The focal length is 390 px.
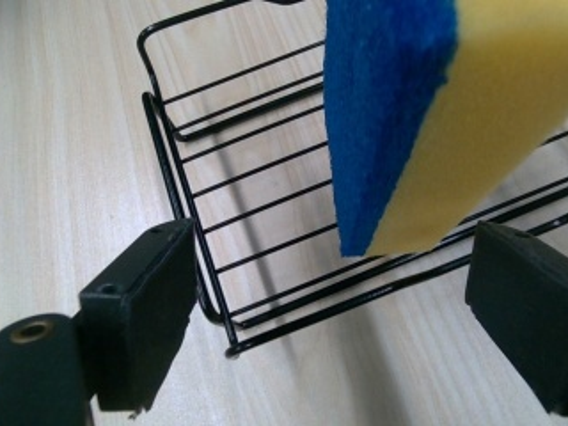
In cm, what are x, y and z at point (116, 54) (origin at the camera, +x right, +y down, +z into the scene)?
(-10.7, -10.2, 24.9)

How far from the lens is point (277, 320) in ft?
0.568

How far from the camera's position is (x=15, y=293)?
197 millimetres

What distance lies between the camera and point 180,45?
244mm

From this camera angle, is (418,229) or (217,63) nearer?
(418,229)

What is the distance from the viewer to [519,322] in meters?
0.078

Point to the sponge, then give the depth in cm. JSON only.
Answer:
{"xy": [414, 114], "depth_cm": 5.8}

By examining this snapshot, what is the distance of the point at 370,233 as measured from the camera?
0.111 m

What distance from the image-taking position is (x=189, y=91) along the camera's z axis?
21.0 cm

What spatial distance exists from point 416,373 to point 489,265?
8.7 centimetres

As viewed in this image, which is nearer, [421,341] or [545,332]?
[545,332]

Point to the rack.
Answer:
(185, 208)

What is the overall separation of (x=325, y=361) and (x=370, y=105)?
126 millimetres

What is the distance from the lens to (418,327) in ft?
0.535

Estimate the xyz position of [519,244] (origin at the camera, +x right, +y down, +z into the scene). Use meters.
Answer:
(0.050, 0.007, 0.080)

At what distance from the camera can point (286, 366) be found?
0.165 metres

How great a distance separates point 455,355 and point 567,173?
10.4 centimetres

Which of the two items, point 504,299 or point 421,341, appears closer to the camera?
point 504,299

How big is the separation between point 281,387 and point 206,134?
0.135 metres
